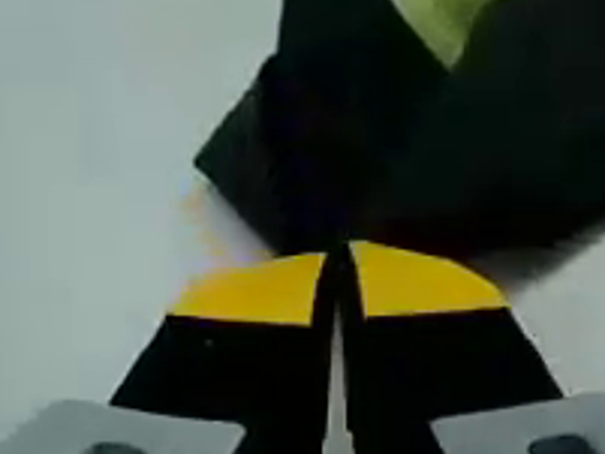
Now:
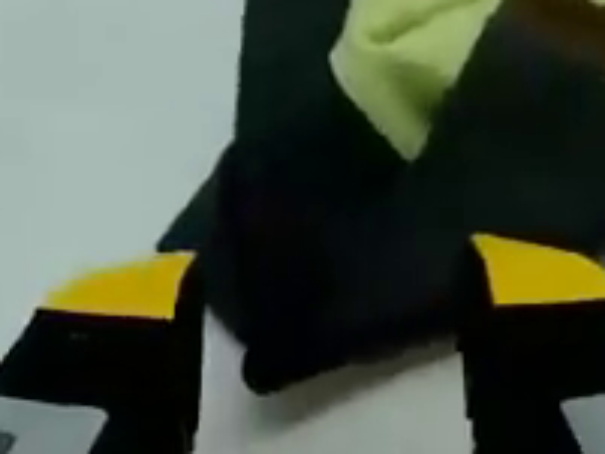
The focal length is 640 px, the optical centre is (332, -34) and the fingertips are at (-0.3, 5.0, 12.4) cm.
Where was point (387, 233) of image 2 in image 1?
[427, 143]
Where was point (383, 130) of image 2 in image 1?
[427, 41]
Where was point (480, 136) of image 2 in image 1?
[521, 51]
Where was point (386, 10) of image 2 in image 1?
out of view
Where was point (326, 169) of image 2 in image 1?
[369, 75]
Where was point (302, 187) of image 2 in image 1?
[343, 94]
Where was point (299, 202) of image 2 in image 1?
[345, 118]
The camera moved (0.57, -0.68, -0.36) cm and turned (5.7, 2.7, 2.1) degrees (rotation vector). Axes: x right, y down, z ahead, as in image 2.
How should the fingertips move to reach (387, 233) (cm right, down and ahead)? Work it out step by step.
Same point in image 1: (427, 143)
Lens distortion: large, but it has little effect on this depth
Corrected for the turn = (427, 143) rotated by (-5.7, -2.7, -2.1) degrees = (407, 209)
Parallax in y = 209 - 233 = -24 px
Pixels from centre = 209 - (-34) = 243 px
Depth = (focal length * move down - pixels from centre * move ahead) / parallax = (640 * (-0.68) - 243 * (-0.36)) / (-24) = (-435.2 - (-87.48)) / (-24) = -347.72 / (-24) = 14.5 cm
Right of the camera ~ 1.3 cm
Down from the camera ~ 6.5 cm
Offset = (right, down, depth) - fingertips = (1.3, 6.5, 14.5) - (-0.3, 5.0, 12.4) = (1.6, 1.5, 2.1) cm
Between the fingers? no
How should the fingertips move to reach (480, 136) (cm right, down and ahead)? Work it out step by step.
Same point in image 1: (521, 51)
Lens distortion: too large to triangulate
Depth ~ 16.1 cm
Right of the camera ~ 3.9 cm
Down from the camera ~ 4.5 cm
Offset = (right, down, depth) - fingertips = (3.9, 4.5, 16.1) - (-0.3, 5.0, 12.4) = (4.2, -0.5, 3.7) cm
Between the fingers? no
